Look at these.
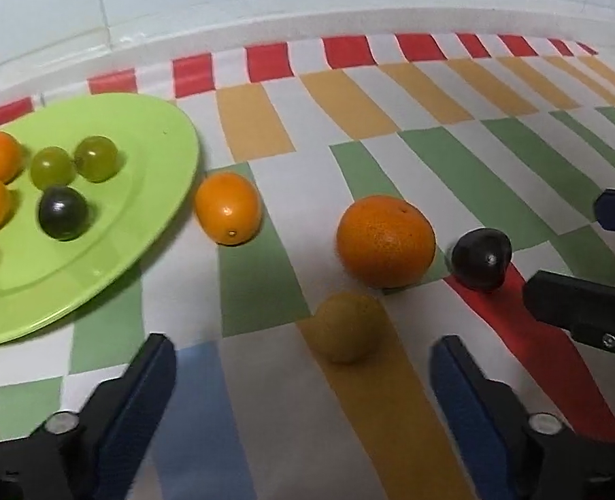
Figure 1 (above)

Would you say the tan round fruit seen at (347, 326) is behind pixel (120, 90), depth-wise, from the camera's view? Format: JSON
{"value": false}
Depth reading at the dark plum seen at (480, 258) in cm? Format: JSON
{"value_cm": 16.4}
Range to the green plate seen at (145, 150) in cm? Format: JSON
{"value_cm": 23.7}
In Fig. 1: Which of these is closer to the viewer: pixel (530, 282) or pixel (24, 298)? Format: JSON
{"value": "pixel (530, 282)"}
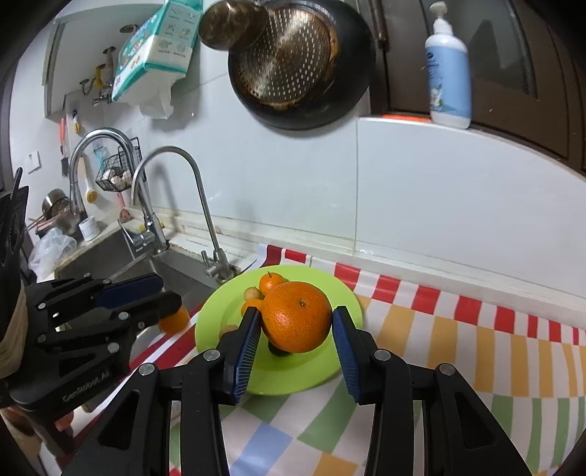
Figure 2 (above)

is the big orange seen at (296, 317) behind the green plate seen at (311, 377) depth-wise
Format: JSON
{"value": false}
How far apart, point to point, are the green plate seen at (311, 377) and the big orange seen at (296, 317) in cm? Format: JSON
{"value_cm": 14.1}
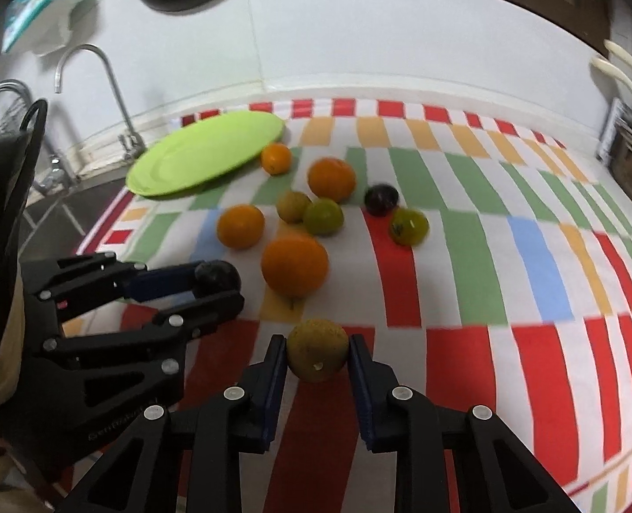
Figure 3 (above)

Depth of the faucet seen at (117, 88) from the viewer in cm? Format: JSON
{"value_cm": 28.2}
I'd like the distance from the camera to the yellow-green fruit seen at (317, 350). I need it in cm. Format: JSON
{"value_cm": 10.1}
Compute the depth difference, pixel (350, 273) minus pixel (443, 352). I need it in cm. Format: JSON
{"value_cm": 4.3}
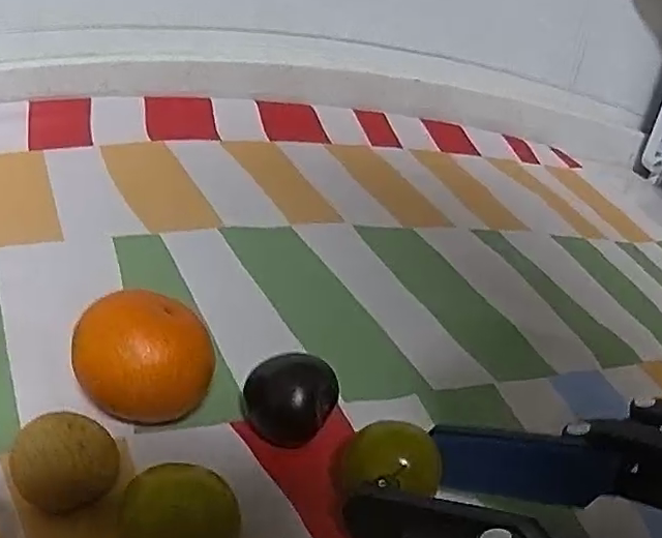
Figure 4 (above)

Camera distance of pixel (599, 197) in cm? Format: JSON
{"value_cm": 49.6}
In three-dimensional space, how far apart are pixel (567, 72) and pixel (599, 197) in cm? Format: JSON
{"value_cm": 13.9}
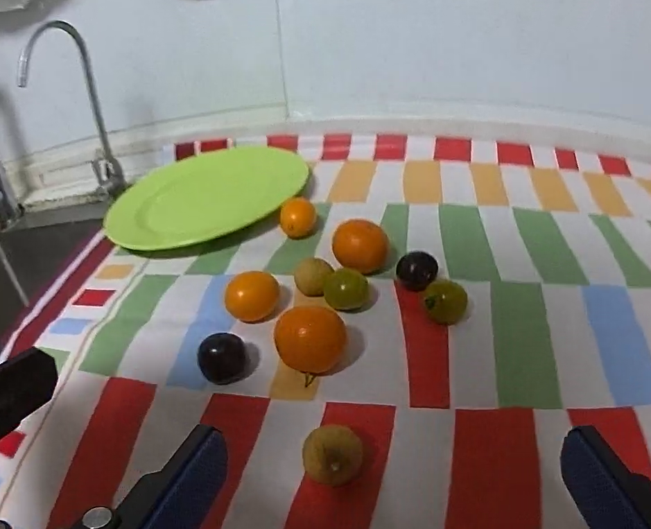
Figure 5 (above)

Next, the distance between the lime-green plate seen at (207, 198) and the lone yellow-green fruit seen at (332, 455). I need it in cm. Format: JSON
{"value_cm": 33.4}
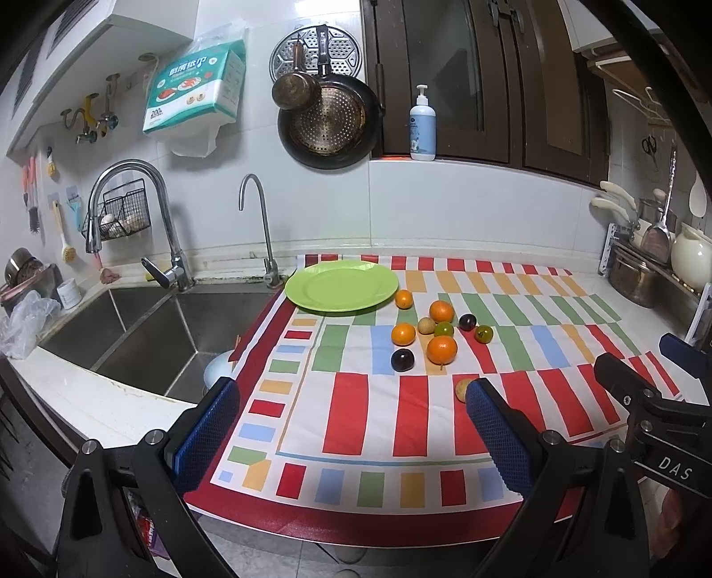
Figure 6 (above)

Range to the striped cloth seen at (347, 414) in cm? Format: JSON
{"value_cm": 28.2}
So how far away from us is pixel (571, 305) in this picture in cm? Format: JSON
{"value_cm": 44.2}
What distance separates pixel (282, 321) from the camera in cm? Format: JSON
{"value_cm": 45.3}
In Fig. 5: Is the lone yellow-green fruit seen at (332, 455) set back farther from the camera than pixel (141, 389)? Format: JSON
{"value": false}
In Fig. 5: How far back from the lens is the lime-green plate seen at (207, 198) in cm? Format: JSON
{"value_cm": 44.0}
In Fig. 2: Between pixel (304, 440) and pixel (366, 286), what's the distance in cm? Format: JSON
{"value_cm": 23.7}
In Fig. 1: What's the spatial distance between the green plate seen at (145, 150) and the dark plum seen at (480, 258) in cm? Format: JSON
{"value_cm": 19.7}
